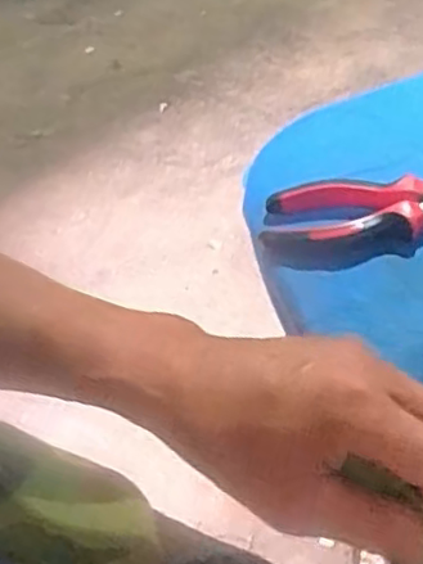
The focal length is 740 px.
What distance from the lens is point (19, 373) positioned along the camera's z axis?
36.4 centimetres

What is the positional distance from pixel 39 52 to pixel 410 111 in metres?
1.54

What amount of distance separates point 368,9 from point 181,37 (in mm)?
479

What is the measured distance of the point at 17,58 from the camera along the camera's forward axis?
1.89 meters

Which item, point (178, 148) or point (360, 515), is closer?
point (360, 515)

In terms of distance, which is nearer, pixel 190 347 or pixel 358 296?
pixel 190 347

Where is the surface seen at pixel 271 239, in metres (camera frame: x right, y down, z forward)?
(0.039, -0.028, 0.480)

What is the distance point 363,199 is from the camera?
48.3 cm

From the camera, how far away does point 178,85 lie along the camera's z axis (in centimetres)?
172.0

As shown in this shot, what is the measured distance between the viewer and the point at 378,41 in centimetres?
168.1

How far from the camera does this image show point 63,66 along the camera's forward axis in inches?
72.60

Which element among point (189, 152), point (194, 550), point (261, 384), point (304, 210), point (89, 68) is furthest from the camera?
point (89, 68)

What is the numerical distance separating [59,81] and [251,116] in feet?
1.68

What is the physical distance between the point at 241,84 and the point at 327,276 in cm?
133.7

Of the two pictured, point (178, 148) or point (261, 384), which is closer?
point (261, 384)

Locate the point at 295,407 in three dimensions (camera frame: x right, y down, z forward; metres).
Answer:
(0.033, 0.048, 0.303)

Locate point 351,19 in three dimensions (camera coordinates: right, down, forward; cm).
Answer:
(34.4, -64.4, 174.1)

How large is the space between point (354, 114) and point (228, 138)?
996 mm

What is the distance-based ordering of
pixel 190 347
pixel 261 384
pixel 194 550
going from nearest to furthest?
pixel 261 384, pixel 190 347, pixel 194 550

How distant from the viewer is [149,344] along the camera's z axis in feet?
1.14

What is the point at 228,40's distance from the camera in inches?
73.09

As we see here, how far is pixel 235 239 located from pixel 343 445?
1.07 meters

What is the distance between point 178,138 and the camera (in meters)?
1.55
